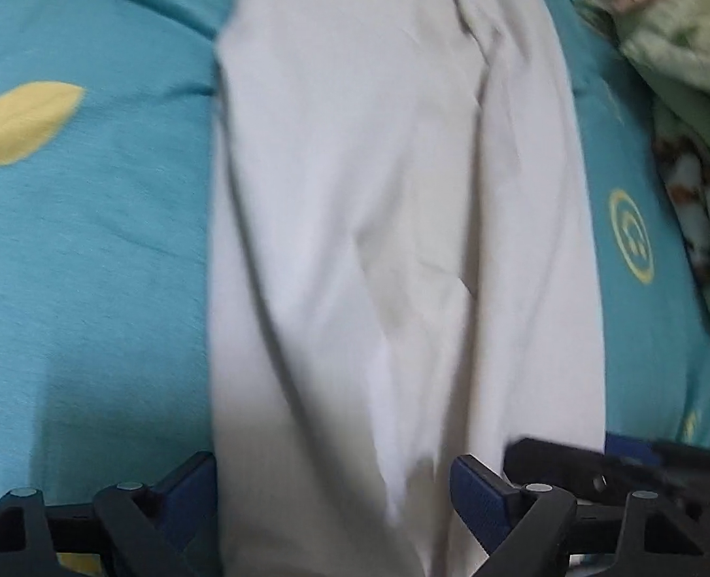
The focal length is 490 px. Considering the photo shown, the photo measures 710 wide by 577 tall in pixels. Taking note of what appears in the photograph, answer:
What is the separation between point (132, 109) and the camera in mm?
182

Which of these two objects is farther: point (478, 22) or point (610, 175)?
point (610, 175)

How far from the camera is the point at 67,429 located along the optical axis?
0.443ft

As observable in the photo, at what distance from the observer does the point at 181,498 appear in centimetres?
10.5

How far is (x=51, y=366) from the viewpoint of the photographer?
0.456 ft

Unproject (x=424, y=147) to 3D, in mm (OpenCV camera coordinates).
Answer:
(34, -69, 230)

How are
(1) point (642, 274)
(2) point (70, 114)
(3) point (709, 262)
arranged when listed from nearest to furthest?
(2) point (70, 114)
(1) point (642, 274)
(3) point (709, 262)

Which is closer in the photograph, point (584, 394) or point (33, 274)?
point (33, 274)

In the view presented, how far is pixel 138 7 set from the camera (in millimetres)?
203

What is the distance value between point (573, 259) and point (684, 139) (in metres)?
0.352

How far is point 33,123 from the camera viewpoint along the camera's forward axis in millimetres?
160

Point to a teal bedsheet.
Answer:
[25, 257]

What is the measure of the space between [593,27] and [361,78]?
54.7 cm

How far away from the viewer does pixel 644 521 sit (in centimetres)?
7.4

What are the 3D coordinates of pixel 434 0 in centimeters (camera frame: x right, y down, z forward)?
(5.7, -20.8, 30.4)

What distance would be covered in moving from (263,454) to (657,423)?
0.273 meters

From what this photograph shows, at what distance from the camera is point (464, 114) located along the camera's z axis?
25.2cm
